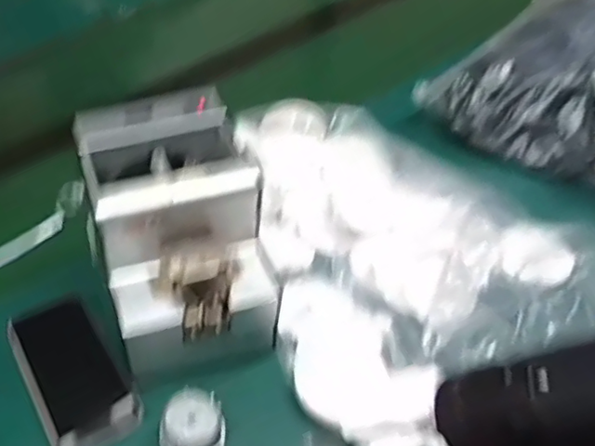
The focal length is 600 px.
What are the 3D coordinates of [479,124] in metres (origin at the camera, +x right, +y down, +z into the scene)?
(0.183, -0.101, 0.720)

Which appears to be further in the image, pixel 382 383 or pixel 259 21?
pixel 259 21

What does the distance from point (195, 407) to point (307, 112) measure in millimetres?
333

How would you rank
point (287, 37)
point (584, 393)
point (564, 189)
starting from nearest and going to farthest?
point (584, 393)
point (564, 189)
point (287, 37)

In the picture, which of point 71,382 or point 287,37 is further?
point 287,37

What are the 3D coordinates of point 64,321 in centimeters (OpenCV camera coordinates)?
(-21.0, 8.8, 50.5)

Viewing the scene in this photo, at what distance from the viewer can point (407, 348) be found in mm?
492

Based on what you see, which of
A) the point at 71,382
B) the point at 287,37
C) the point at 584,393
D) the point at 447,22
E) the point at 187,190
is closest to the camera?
the point at 584,393

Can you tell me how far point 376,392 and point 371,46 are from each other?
106.8 cm

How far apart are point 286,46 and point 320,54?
0.08 meters

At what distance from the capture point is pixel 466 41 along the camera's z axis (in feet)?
4.25

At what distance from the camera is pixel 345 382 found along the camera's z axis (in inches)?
18.79

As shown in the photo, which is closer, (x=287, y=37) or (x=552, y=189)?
(x=552, y=189)

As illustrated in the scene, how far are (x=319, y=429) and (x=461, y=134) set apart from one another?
384mm

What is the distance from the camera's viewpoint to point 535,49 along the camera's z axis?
0.74 meters

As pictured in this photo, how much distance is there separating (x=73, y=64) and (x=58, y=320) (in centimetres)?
64.9

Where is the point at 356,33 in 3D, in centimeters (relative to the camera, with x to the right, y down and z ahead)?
(10.8, -39.8, 140.8)

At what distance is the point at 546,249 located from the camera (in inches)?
23.38

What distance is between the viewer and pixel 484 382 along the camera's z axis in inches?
7.46

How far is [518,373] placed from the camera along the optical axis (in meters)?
0.18

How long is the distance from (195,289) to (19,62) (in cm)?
74.3

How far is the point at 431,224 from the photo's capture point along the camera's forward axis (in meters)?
0.57

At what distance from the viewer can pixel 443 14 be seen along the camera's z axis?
1289 millimetres
